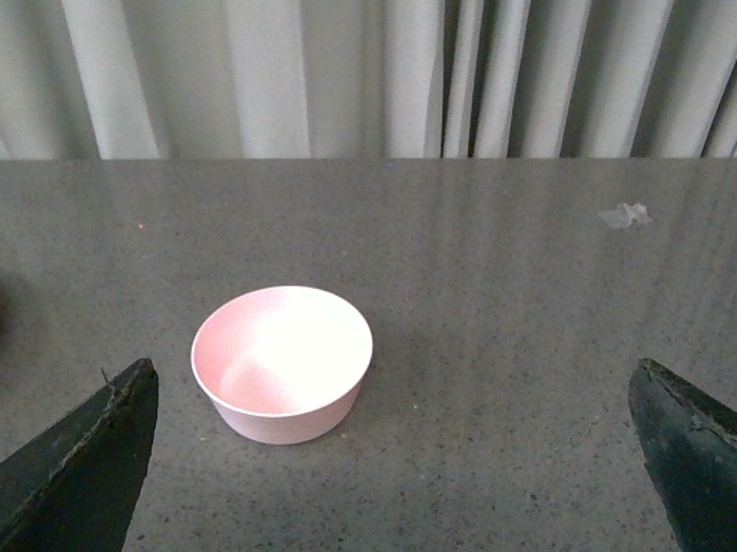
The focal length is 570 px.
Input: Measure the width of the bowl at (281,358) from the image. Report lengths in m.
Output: That'd be about 0.121 m.
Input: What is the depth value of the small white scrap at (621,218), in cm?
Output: Close to 61.2 cm.
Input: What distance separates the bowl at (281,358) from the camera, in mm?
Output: I'd estimate 437 mm.
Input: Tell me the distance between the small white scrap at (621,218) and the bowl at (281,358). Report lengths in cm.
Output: Estimated: 40.5 cm.
